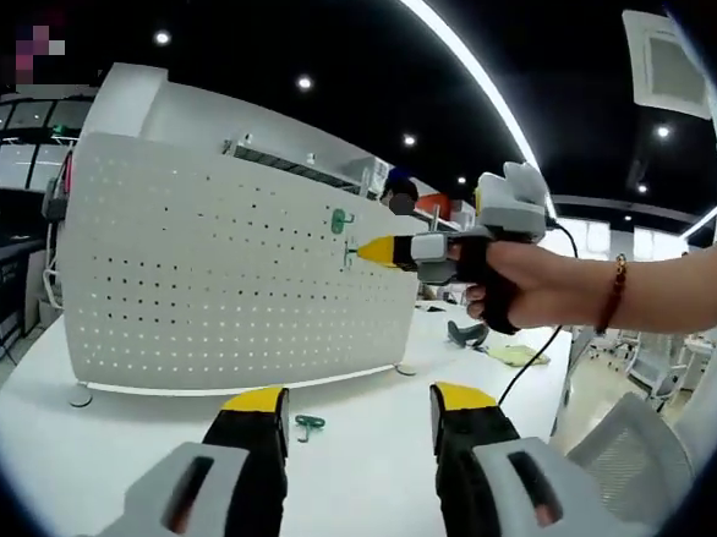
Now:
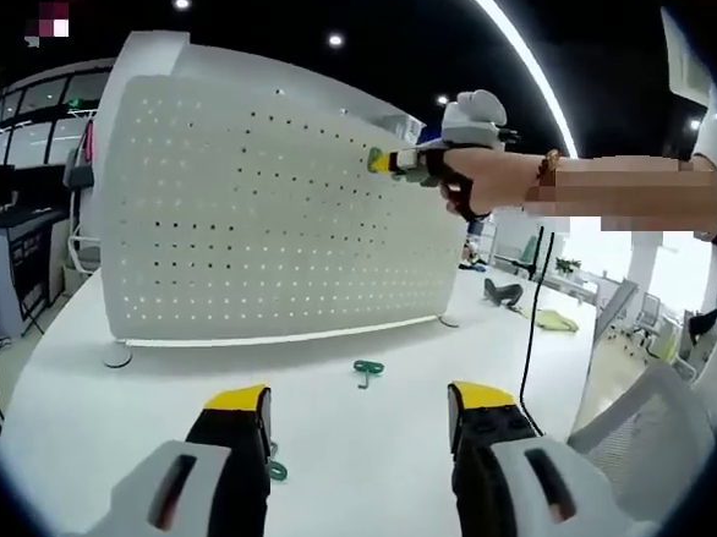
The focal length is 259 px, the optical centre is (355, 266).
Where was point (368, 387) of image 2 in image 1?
[309, 440]
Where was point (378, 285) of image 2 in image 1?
[327, 338]
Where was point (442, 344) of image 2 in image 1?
[396, 394]
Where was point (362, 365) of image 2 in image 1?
[303, 419]
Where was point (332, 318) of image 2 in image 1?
[281, 372]
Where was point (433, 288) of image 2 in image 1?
[388, 337]
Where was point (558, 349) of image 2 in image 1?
[529, 383]
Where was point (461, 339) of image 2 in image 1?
[418, 387]
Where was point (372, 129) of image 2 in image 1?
[314, 183]
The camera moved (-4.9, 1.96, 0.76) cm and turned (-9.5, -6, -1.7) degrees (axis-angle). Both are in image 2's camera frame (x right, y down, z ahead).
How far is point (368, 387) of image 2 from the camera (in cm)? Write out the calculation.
Match in image 1: (309, 440)
Lens distortion: too large to triangulate
Depth ≈ 33.1 cm
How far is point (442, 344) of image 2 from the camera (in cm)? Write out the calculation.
Match in image 1: (396, 394)
Lens distortion: too large to triangulate
Depth ≈ 49.3 cm
